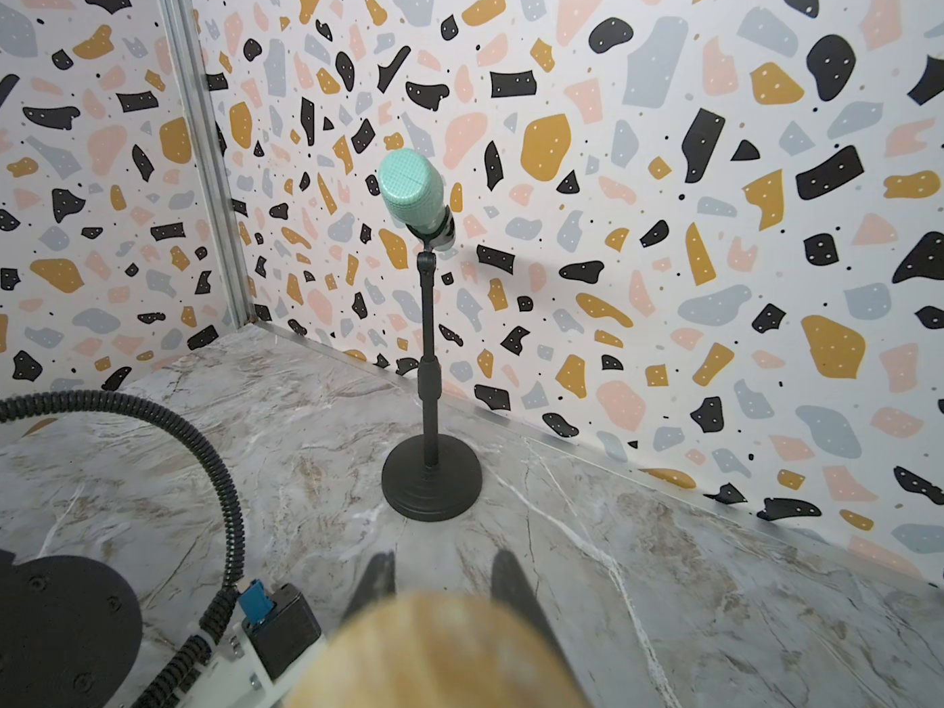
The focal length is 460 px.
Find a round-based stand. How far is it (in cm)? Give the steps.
Pixel: (428, 493)
Opposite edges: (381, 477), (481, 477)
Apparent span = 481 - 381 = 100 px
True span ≈ 11.2 cm
Distance from the camera = focal length · true span / apparent span = 460 · 11.2 / 100 = 51.5 cm
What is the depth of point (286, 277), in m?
0.804
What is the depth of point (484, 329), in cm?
62.6
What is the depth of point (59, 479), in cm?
53.1
